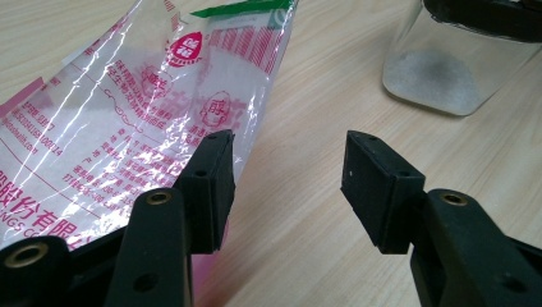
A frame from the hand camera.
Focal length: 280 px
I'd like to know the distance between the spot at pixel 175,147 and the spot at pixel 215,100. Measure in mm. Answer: 32 mm
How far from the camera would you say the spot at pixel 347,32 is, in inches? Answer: 10.2 in
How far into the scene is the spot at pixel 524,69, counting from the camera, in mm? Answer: 250 mm
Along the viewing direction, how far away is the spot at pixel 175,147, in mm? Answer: 141 mm
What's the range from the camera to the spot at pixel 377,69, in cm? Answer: 23.1 cm
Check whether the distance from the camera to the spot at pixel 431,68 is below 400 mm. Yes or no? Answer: yes
